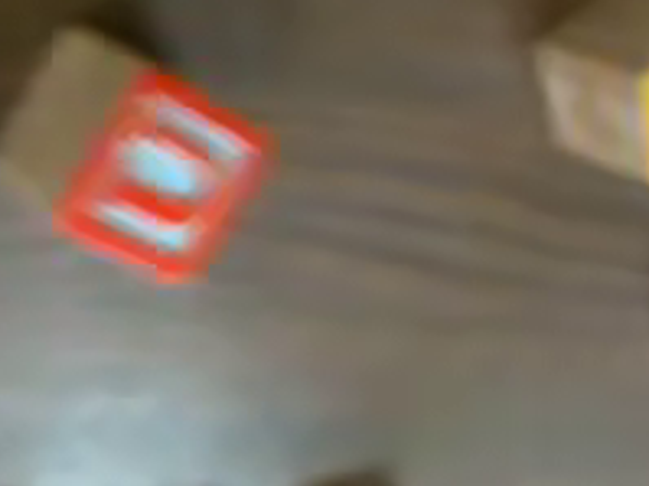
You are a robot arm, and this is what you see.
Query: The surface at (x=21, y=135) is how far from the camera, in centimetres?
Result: It's about 18.2 centimetres away.
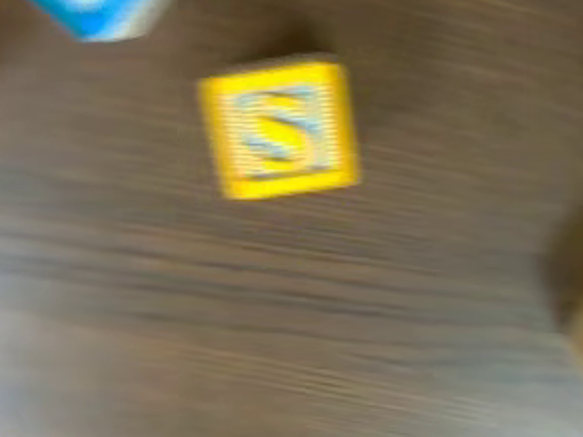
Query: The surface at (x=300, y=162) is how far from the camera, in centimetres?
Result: It's about 16.2 centimetres away.
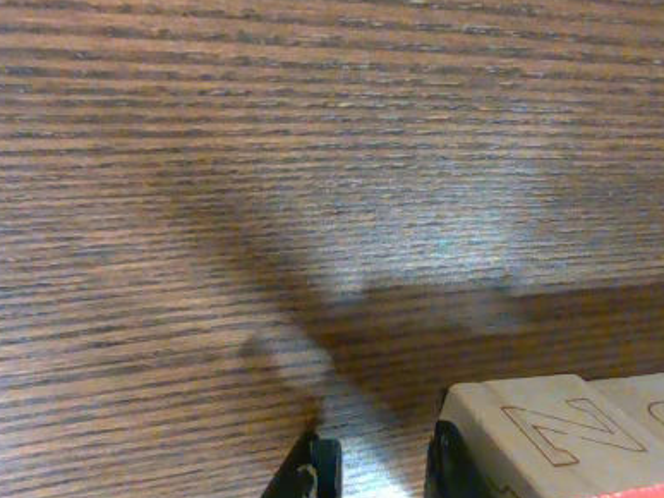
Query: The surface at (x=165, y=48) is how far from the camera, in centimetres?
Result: It's about 7.1 centimetres away.
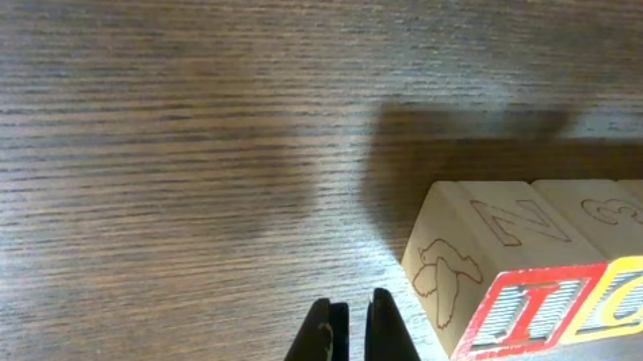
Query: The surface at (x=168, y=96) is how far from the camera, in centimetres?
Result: It's about 8.2 centimetres away.
